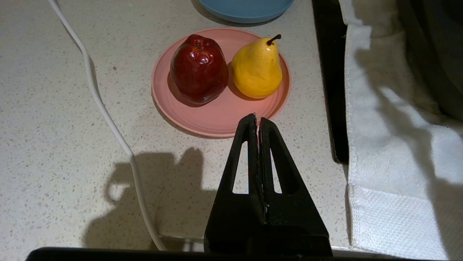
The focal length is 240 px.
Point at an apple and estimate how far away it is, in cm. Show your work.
Location: (198, 64)
Endpoints: (184, 41), (215, 97)
Size in pixels = √((215 - 184)² + (97 - 41)²) = 64 px
True size ≈ 7.7 cm
Depth = focal length × true size / size in pixels = 240 × 7.7 / 64 = 28.9 cm
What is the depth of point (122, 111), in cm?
32.8
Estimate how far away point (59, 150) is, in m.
0.297
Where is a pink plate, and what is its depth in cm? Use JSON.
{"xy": [211, 120], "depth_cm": 32.3}
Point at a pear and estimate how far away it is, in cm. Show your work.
Location: (256, 68)
Endpoints: (255, 40), (258, 98)
Size in pixels = √((258 - 255)² + (98 - 40)²) = 58 px
True size ≈ 7.5 cm
Depth = focal length × true size / size in pixels = 240 × 7.5 / 58 = 31.0 cm
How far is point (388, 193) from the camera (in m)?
0.285
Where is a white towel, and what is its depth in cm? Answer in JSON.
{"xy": [406, 178], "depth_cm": 29.2}
